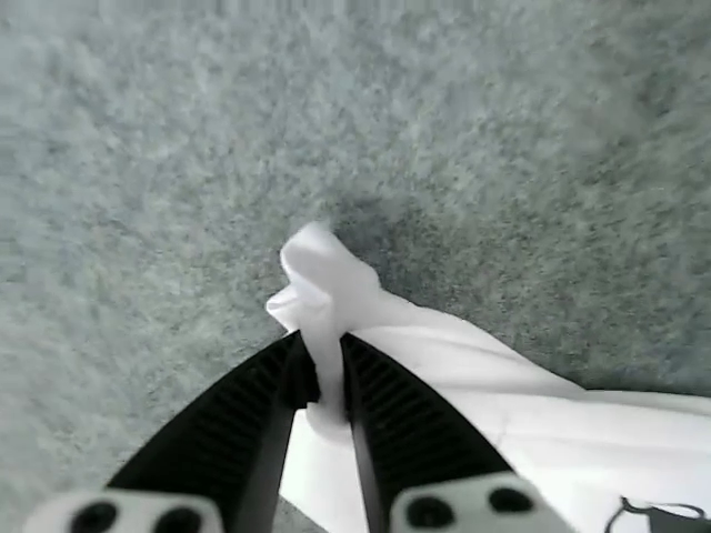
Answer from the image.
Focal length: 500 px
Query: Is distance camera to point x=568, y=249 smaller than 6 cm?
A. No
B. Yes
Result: A. No
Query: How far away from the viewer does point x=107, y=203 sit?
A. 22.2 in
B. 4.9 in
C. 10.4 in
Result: B. 4.9 in
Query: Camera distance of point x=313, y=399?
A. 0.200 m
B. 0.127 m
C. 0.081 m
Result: B. 0.127 m
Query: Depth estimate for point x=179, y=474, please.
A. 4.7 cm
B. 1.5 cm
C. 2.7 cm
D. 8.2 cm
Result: D. 8.2 cm
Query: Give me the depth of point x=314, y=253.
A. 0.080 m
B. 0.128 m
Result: B. 0.128 m
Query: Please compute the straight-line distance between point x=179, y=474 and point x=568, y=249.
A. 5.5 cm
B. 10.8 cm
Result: B. 10.8 cm
